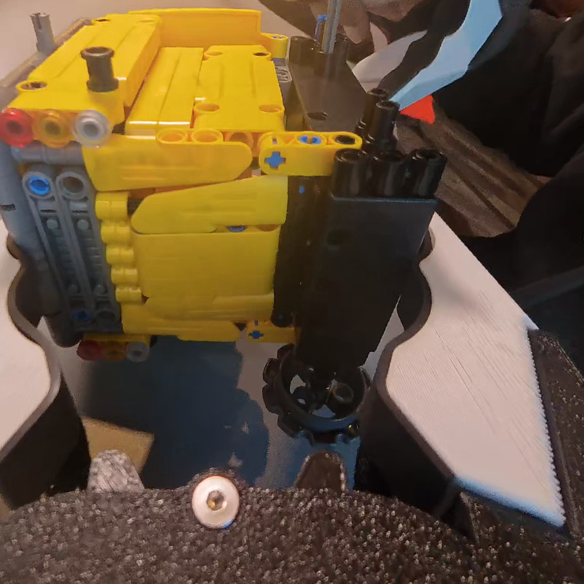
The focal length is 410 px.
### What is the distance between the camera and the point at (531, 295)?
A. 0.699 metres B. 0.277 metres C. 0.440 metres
B

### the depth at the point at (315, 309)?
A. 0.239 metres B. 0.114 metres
B

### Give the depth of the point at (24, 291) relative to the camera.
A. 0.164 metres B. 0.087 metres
B

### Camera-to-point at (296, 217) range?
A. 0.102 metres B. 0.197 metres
A

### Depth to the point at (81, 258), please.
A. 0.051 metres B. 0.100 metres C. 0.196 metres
B

